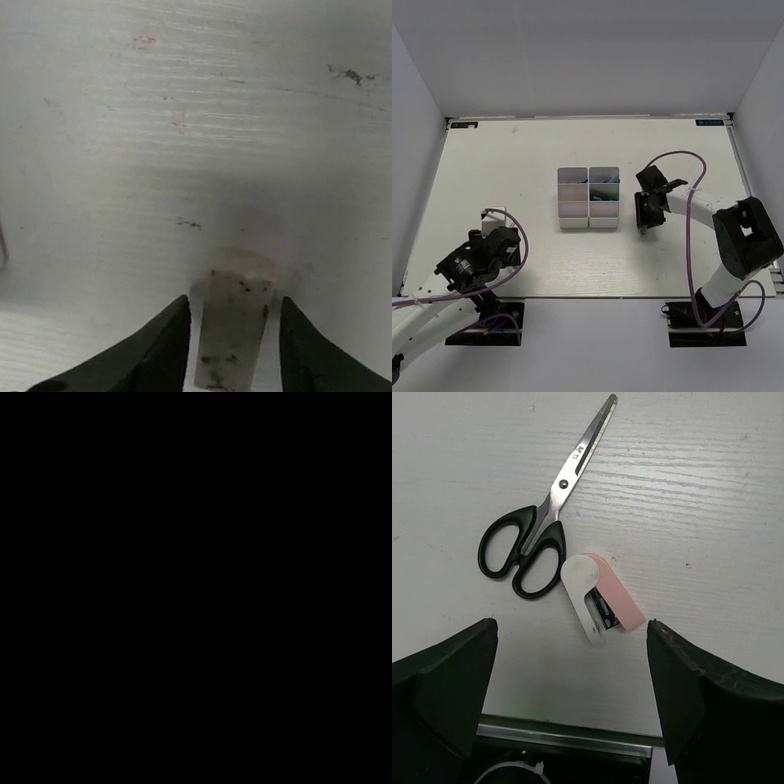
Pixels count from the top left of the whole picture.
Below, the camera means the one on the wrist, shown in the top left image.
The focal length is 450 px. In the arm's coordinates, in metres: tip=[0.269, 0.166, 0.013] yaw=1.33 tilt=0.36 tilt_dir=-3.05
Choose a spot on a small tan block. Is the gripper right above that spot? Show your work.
Small tan block: at (234, 332)
Where the gripper would land: (234, 308)
Error right in the image ≈ 0.002 m
Error up in the image ≈ -0.003 m
Image right, in the arm's axes = (cos(yaw), sin(yaw)) = (cos(1.33), sin(1.33)) = (0.238, 0.971)
Image up, in the arm's axes = (-sin(yaw), cos(yaw)) = (-0.971, 0.238)
Move = error right × image right + error up × image up = 0.002 × (0.238, 0.971) + (-0.003) × (-0.971, 0.238) = (0.003, 0.001) m
New position = tip + move = (0.269, 0.166) + (0.003, 0.001) = (0.272, 0.167) m
Distance to move = √(0.003² + 0.001²) = 0.003 m
Lined up (within 0.02 m)? 0.003 < 0.02, so yes
